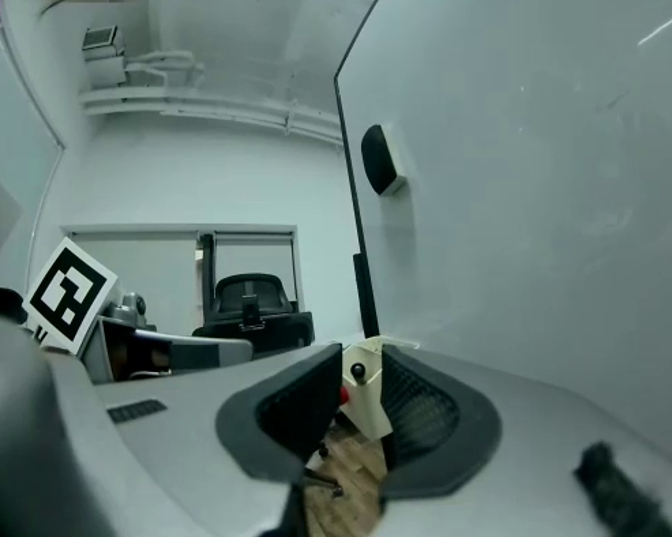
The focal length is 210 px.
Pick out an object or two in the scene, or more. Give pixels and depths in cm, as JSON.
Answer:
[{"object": "tray", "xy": [370, 412], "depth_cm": 22.5}]

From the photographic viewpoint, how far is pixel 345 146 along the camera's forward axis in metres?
0.448

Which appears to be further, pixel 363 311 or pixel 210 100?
pixel 210 100

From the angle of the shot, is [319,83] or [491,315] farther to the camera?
[319,83]

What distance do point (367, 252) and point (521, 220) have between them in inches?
10.90

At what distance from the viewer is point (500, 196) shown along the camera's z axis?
0.146 meters

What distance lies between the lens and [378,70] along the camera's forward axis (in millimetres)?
287

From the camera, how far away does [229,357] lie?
0.555ft

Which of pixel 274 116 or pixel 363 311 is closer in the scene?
pixel 363 311

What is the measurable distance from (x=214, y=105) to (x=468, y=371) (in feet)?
7.836

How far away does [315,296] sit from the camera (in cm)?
191.5

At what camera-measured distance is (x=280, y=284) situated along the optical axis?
0.952 meters

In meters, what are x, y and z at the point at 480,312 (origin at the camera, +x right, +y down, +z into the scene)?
(0.147, 0.049, 0.182)

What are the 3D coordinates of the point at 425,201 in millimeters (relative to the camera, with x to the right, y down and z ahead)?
(114, -85, 236)

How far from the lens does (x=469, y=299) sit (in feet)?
0.632

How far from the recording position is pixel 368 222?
14.76 inches

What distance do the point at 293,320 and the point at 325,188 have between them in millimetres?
1622

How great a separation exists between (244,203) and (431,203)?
1.880 m
